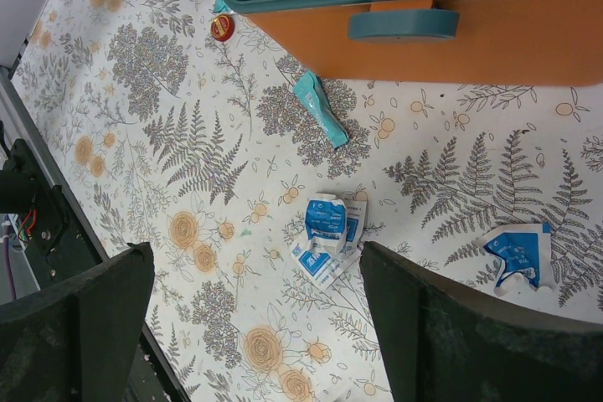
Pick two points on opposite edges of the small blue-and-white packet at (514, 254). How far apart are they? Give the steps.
Real size ≈ 3.8 cm
Endpoints: (511, 224), (518, 282)
Size in the image = √((518 − 511)² + (282 − 224)²) = 58 px
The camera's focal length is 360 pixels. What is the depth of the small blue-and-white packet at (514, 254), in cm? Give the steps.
Distance from the camera = focal length × real size ÷ size in the image = 360 × 3.8 ÷ 58 = 23.6 cm
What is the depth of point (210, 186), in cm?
37.4
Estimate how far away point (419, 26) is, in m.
0.15
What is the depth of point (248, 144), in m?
0.35
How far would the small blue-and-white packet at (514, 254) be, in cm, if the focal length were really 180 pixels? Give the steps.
Distance from the camera = focal length × real size ÷ size in the image = 180 × 3.8 ÷ 58 = 11.8 cm
